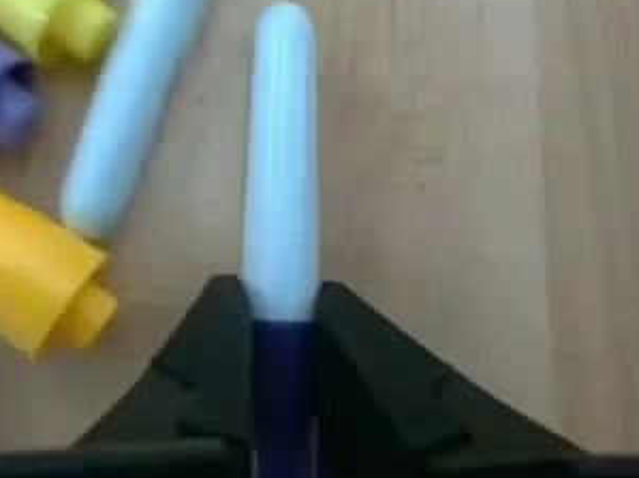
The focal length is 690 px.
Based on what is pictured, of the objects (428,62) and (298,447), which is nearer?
(298,447)

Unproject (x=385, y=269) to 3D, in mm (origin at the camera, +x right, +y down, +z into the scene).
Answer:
(11, 5, 127)

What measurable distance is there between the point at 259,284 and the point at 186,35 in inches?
1.80

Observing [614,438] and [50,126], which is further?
[614,438]

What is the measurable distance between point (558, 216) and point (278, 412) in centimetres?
7.1

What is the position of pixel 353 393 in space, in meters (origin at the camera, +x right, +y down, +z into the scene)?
(0.003, 0.017, 0.077)

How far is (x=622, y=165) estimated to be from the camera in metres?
0.142

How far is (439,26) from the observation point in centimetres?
13.3

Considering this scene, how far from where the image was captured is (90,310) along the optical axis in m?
0.102

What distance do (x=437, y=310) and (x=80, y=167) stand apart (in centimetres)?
6.8

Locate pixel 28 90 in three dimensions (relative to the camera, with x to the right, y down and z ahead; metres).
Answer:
(-0.047, -0.024, 0.106)

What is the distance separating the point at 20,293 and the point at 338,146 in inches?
2.39

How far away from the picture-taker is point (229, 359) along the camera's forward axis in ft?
0.253

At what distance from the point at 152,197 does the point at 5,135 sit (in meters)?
0.027

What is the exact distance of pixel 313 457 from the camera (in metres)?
0.095

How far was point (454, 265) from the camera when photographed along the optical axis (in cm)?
13.1

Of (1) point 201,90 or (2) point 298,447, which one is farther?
(1) point 201,90

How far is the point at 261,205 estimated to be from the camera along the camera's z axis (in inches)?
4.10

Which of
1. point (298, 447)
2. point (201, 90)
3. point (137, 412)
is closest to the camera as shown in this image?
point (137, 412)

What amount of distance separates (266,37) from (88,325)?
0.055 meters

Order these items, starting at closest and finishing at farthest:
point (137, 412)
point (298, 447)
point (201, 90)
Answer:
point (137, 412) → point (298, 447) → point (201, 90)

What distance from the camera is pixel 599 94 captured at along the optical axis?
14.2cm

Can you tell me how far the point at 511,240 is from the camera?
135 millimetres
